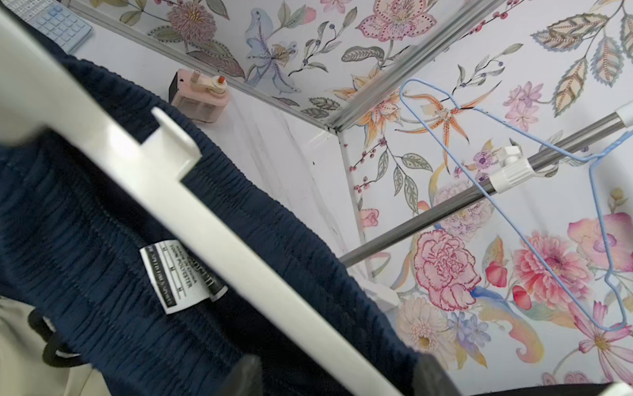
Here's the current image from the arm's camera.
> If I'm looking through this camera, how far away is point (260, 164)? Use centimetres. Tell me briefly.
Point (260, 164) is at a depth of 70.2 centimetres.
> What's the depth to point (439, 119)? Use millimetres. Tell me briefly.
The camera sees point (439, 119) at a depth of 781 millimetres.
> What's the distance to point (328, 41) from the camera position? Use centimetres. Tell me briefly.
Point (328, 41) sits 77.7 centimetres from the camera.
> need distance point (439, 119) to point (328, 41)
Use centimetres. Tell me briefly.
Point (439, 119) and point (328, 41) sit about 29.9 centimetres from each other.
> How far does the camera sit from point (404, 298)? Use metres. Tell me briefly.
The estimated depth of point (404, 298) from the camera is 0.773 metres.
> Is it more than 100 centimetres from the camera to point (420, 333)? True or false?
false
